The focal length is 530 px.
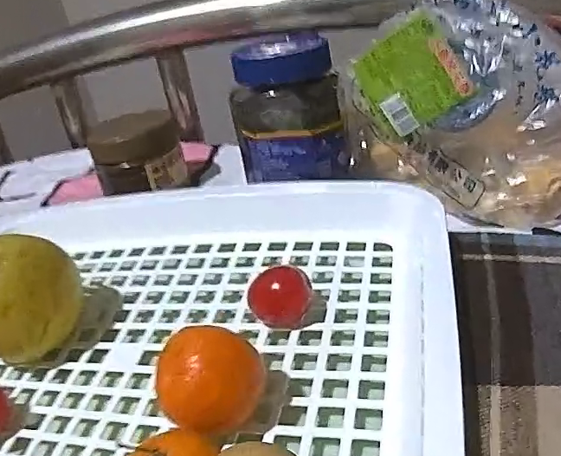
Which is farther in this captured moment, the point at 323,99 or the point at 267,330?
the point at 323,99

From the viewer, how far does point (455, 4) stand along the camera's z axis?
0.308 m

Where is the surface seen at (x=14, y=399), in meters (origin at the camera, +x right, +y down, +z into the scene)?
(-0.138, 0.082, 0.239)

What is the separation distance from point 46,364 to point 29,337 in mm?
29

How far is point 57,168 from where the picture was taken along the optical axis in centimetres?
55.3

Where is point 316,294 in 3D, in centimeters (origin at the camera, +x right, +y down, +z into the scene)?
(1.9, 3.4, 27.3)

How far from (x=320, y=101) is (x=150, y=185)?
156 mm

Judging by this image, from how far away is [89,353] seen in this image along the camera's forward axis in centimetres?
26.1

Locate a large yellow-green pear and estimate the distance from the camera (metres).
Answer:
[18, 295], 0.230 metres

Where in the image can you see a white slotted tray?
(421,330)

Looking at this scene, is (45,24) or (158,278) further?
(45,24)

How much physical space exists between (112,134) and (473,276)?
28.0 centimetres

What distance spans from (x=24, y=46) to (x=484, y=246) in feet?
1.815

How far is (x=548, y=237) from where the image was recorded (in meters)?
0.313

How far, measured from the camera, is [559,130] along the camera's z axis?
318mm

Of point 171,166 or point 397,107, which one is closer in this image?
point 397,107

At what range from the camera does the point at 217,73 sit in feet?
5.238

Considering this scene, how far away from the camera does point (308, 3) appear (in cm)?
48.2

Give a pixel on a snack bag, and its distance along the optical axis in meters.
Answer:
(467, 114), 0.316 meters

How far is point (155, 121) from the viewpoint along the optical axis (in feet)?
1.342
